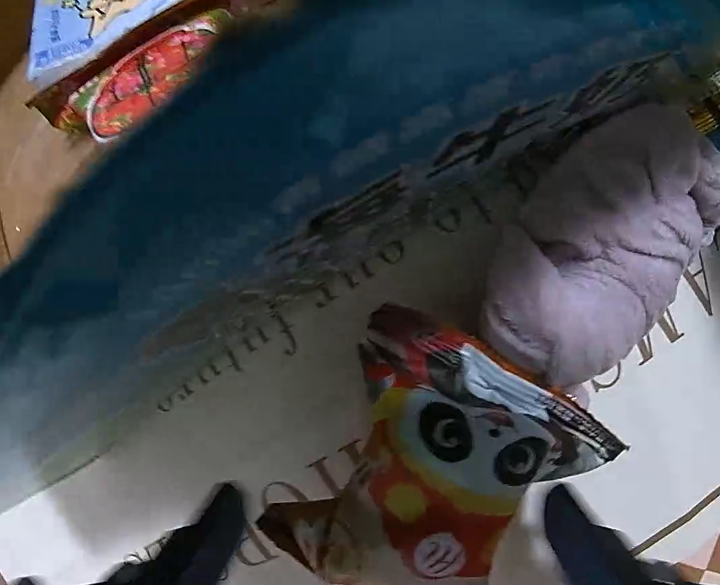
The point at (641,429) lies at roughly 105 millimeters from the camera.
The point at (658,380) lies at roughly 105 millimeters from the camera.
The camera sees the point at (146,427) at a depth of 128 millimeters.
The point at (247,425) and the point at (146,427) sit about 42 millimeters from each other.
